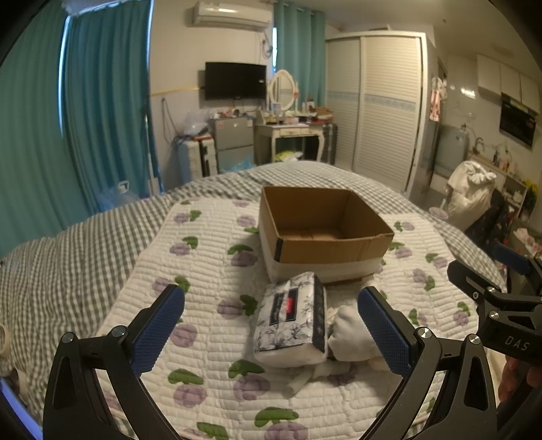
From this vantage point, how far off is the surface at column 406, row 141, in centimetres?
It's about 186 centimetres away.
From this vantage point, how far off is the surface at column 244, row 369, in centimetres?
It's about 23 centimetres away.
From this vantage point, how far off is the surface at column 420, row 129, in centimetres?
It's about 167 centimetres away.
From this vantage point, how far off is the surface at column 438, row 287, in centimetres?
It's about 34 centimetres away.
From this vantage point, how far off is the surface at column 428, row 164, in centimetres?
It's about 219 centimetres away.
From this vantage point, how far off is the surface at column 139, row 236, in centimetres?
It's about 42 centimetres away.
